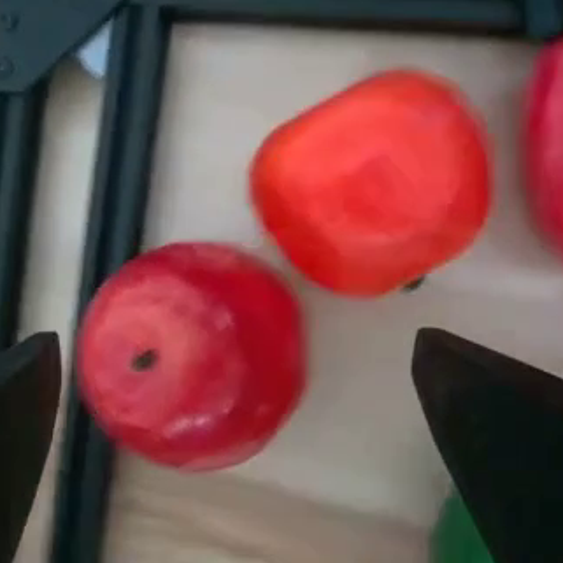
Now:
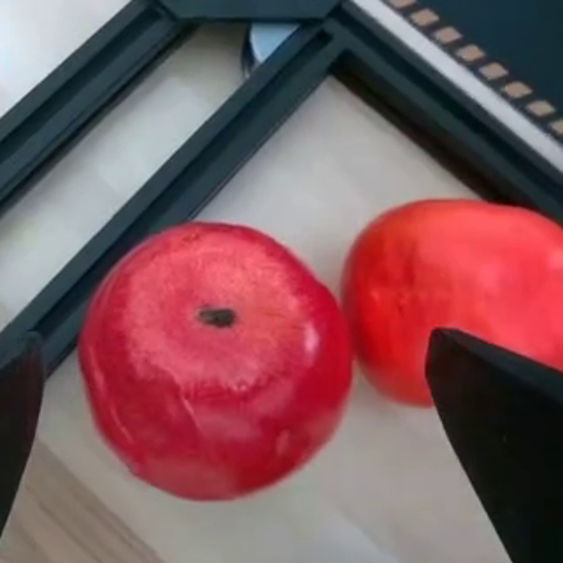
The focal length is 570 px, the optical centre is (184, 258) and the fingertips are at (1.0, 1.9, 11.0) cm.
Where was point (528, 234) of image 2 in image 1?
[369, 112]
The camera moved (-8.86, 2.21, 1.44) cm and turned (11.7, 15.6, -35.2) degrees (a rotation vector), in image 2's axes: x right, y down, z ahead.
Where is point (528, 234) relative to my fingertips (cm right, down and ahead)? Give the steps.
In image 1: (369, 112)
Lens distortion: small
Corrected for the turn = (369, 112) rotated by (-11.7, -15.6, 35.2) degrees = (227, 308)
Parallax in x = 227 - 528 = -301 px
Pixels from centre = 227 - 184 = 43 px
Depth = (focal length * move right - pixels from centre * move ahead) / parallax = (570 * (-8.86) - 43 * 1.44) / (-301) = (-5050.2 - 61.92) / (-301) = -5112.12 / (-301) = 17.0 cm
Right of the camera = (x - centre x) * depth / focal length = (528 - 184) * 17.0 / 570 = 10.3 cm
Down from the camera = (y - centre y) * depth / focal length = (234 - 258) * 17.0 / 570 = -0.7 cm
From the fingertips = (right, down, depth) - fingertips = (10.3, -0.7, 17.0) - (1.0, 1.9, 11.0) = (9.3, -2.6, 6.0) cm
Would closing now pinch that exact spot? no
